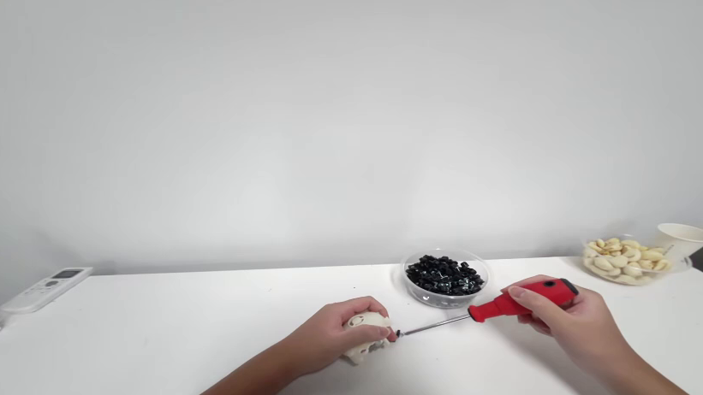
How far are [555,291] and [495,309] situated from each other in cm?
6.8

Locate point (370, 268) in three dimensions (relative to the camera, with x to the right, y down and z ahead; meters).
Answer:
(0.036, 0.177, 0.482)

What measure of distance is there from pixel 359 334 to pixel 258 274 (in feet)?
0.965

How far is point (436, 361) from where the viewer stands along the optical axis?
297 millimetres

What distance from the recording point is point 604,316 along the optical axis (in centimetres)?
23.6

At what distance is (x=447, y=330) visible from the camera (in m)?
0.336

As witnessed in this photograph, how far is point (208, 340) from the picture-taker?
0.361 metres

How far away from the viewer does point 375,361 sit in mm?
302

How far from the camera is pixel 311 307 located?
1.342 feet

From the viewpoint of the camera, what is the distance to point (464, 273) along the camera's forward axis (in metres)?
0.406

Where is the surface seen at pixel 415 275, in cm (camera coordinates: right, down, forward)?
(10.5, 17.1, 42.0)

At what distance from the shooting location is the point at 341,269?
486 mm

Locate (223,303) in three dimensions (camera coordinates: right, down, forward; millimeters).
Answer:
(-209, 231, 429)

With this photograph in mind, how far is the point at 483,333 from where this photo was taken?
328 millimetres

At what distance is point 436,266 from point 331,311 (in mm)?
202
